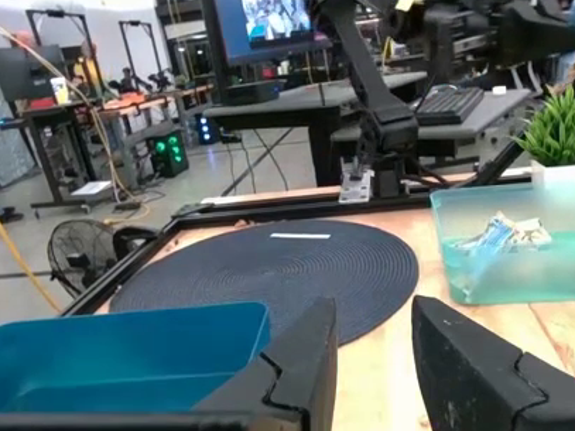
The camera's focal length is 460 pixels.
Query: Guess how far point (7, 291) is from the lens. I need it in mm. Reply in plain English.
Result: Point (7, 291) appears at a camera distance of 2869mm.
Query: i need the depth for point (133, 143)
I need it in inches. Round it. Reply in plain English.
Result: In this image, the depth of point (133, 143) is roughly 166in.
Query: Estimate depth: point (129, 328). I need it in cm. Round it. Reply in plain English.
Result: Point (129, 328) appears at a camera distance of 41cm.
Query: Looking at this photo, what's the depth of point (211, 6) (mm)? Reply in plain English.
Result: Point (211, 6) has a depth from the camera of 1115mm.
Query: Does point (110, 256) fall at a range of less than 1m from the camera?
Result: no
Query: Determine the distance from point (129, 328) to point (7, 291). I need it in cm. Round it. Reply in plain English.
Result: The direct distance between point (129, 328) and point (7, 291) works out to 291cm.
